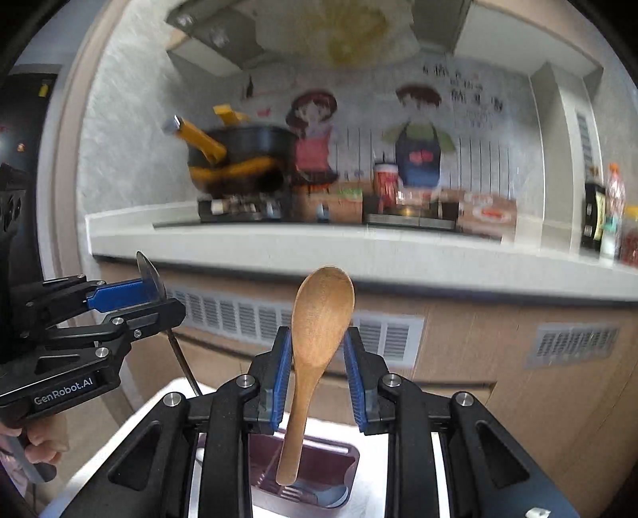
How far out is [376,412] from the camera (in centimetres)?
7.0

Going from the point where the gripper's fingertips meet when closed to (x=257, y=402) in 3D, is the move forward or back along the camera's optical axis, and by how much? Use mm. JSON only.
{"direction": "back", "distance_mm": 56}

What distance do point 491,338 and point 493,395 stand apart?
11.9cm

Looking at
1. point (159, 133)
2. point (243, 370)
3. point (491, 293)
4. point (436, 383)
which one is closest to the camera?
point (491, 293)

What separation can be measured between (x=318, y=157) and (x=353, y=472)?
0.878 metres

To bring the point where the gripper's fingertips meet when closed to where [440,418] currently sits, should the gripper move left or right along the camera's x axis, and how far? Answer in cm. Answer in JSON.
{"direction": "right", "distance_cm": 4.1}

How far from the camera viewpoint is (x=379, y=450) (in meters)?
0.310

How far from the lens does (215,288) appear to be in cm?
37.3

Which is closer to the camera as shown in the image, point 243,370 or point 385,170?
point 243,370

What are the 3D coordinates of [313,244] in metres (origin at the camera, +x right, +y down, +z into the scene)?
(-0.005, -0.030, 0.282)

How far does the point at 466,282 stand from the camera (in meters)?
0.243

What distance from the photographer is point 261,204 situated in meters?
0.586

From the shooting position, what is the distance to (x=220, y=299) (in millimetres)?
376

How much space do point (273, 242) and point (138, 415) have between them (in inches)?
16.84

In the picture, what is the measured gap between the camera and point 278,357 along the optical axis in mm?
97

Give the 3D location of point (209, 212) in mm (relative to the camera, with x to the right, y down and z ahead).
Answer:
(-285, -153, 595)

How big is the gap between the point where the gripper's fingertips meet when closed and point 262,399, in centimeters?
5.9

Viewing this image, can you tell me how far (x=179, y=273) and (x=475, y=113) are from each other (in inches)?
39.98

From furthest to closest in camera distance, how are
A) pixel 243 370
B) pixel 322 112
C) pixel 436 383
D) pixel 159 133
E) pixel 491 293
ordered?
pixel 322 112 > pixel 159 133 > pixel 243 370 > pixel 436 383 > pixel 491 293

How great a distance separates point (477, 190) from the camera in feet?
2.251

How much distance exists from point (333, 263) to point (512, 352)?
0.303m

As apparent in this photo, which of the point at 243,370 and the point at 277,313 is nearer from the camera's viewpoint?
the point at 277,313

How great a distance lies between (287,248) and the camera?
293mm

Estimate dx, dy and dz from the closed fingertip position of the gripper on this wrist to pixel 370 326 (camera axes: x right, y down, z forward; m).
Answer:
(0.070, 0.039, 0.187)

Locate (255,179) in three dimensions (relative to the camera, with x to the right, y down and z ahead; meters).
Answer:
(-0.144, -0.211, 0.531)

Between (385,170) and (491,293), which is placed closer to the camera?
(491,293)

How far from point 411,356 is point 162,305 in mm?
307
